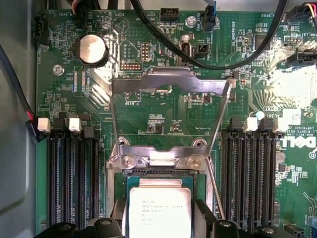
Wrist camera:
* **viewer distance to the round coin battery near (91, 49):** 6.3 inches
* **the round coin battery near (91, 49) width:** 0.9 inches
* **range to the cpu near (160, 218):** 5.4 inches
* **the green motherboard near (148, 123) distance from viewpoint:** 6.5 inches
